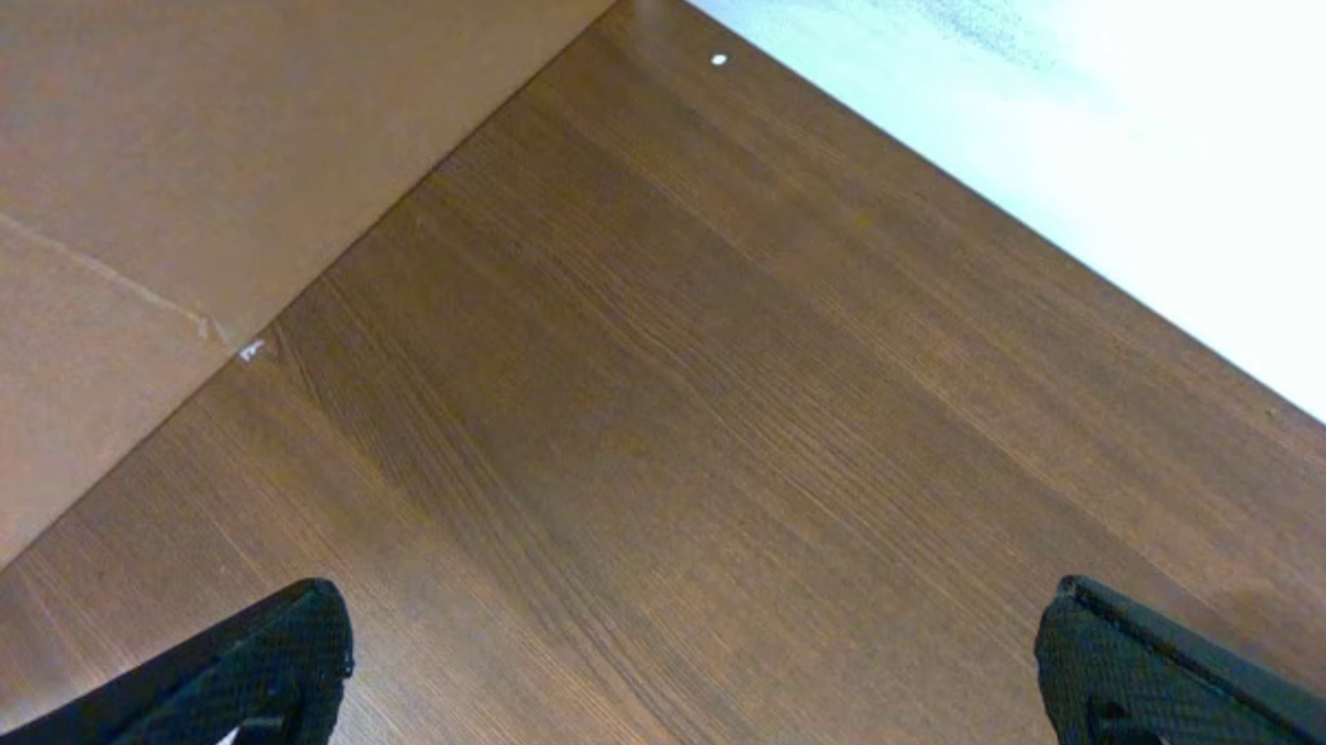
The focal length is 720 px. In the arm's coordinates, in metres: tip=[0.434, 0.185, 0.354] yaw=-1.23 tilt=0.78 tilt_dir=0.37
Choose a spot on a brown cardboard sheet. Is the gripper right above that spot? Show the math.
Brown cardboard sheet: at (236, 95)
Where the gripper would land: (719, 604)
Gap right in the image ~ -0.268 m
Gap up in the image ~ 0.262 m
Image right, in the arm's axes = (cos(yaw), sin(yaw)) = (cos(-1.23), sin(-1.23)) = (0.334, -0.942)
Image up, in the arm's axes = (-sin(yaw), cos(yaw)) = (0.942, 0.334)
Move = gap right * image right + gap up * image up = -0.268 * (0.334, -0.942) + 0.262 * (0.942, 0.334) = (0.157, 0.340) m
Goal = tip + move = (0.434, 0.185) + (0.157, 0.340) = (0.591, 0.525) m
Length of the move = sqrt(0.157**2 + 0.340**2) = 0.374 m
Lined up (within 0.02 m)? 0.374 >= 0.02, so no
